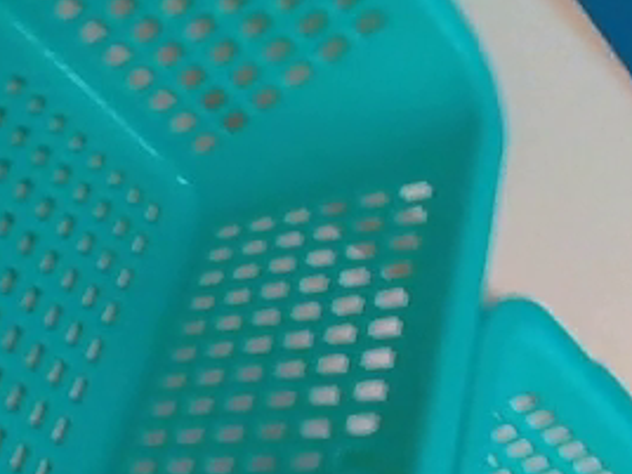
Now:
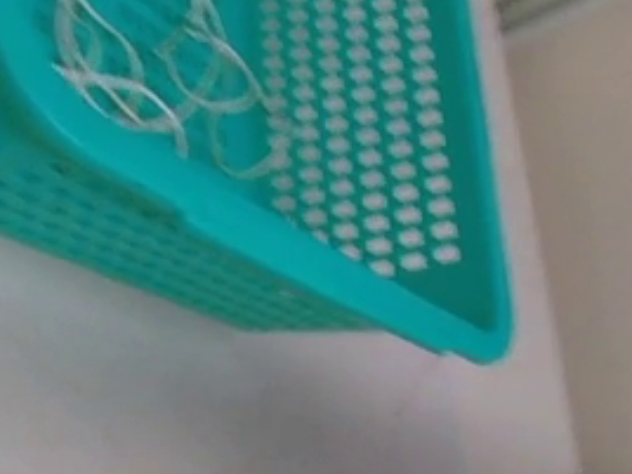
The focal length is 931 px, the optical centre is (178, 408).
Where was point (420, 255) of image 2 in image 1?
out of view
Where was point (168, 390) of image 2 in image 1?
out of view
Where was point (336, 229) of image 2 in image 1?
out of view
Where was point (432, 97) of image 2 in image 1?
out of view
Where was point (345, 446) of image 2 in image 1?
out of view
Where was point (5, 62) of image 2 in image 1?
out of view
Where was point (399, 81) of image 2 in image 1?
out of view
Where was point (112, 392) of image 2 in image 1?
out of view
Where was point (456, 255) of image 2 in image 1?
out of view
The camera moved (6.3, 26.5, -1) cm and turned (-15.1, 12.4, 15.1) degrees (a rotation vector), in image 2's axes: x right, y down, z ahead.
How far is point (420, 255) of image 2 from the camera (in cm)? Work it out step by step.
In image 1: out of view, so can't triangulate
Depth ≈ 37.8 cm
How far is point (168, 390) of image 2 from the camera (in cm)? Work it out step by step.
In image 1: out of view, so can't triangulate
Depth ≈ 36.0 cm
